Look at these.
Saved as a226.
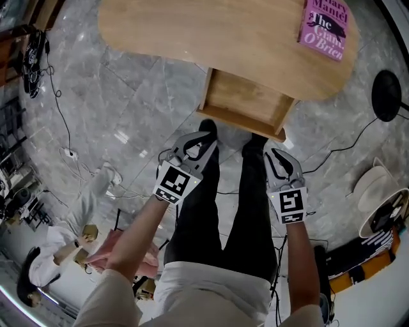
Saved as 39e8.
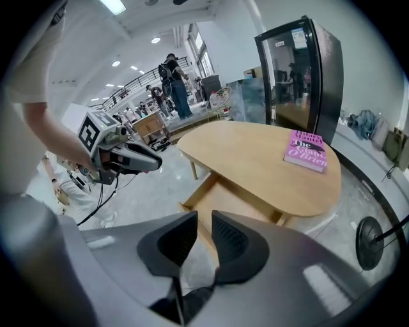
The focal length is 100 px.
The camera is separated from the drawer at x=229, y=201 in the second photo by 0.39 m.
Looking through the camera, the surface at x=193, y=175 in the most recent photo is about 1.00 m away.
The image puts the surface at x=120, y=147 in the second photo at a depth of 0.17 m.
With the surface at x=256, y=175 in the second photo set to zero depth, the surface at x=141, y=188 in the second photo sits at 0.89 m.
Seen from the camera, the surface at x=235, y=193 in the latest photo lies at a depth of 0.40 m.
